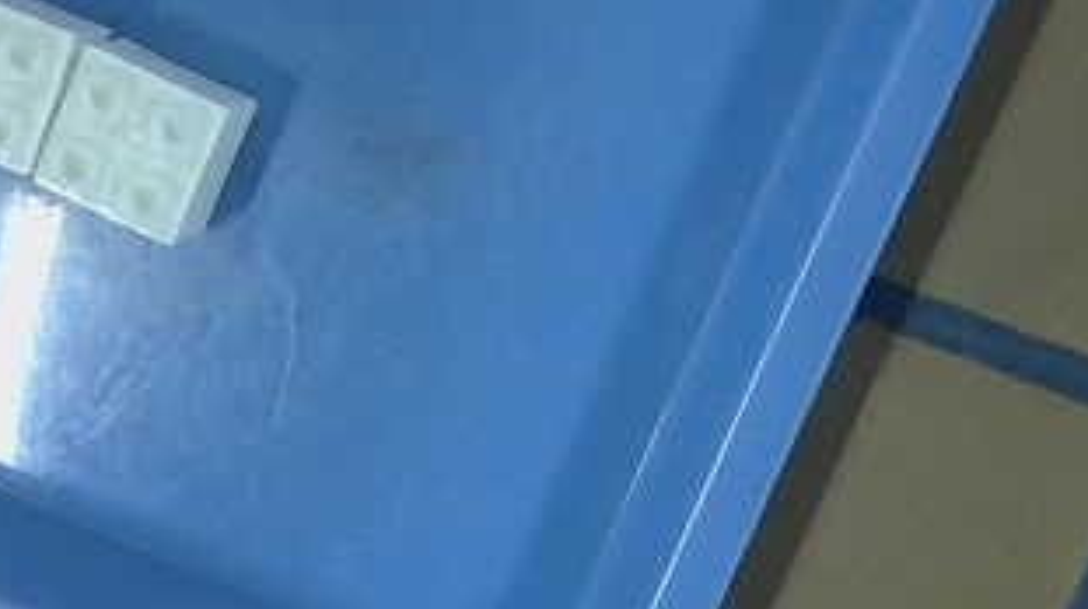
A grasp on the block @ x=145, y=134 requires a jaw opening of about 3.5 centimetres.
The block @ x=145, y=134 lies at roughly 33.4 centimetres from the camera.
